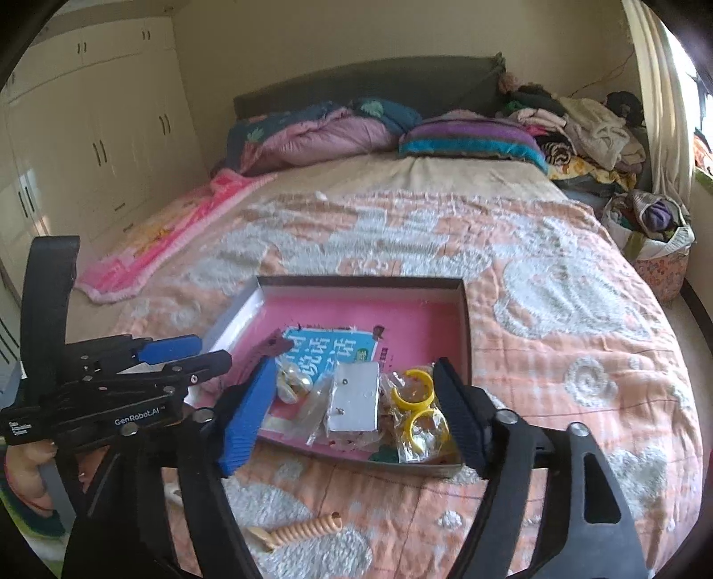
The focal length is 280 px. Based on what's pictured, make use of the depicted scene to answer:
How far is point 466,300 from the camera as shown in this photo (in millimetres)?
286

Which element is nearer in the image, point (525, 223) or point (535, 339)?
point (535, 339)

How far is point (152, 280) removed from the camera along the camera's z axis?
0.569m

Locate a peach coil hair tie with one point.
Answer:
(308, 527)

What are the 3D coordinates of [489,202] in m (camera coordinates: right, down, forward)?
(0.315, -0.210, 0.565)

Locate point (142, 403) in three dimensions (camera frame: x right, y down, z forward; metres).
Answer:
(-0.103, 0.054, 0.094)

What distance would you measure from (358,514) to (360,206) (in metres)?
0.602

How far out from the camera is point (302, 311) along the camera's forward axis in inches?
14.78

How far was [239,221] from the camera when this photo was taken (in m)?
0.723

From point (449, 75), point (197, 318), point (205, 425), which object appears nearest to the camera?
point (205, 425)

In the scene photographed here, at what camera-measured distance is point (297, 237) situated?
0.561 meters

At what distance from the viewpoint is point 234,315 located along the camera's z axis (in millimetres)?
359

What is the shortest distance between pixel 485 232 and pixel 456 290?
0.221m

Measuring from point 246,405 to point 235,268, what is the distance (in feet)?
1.569

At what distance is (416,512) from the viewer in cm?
16.0

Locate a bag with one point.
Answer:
(654, 245)

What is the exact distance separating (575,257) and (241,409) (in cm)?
52.4

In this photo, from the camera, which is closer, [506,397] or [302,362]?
[506,397]

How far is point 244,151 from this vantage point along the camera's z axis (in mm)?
1171
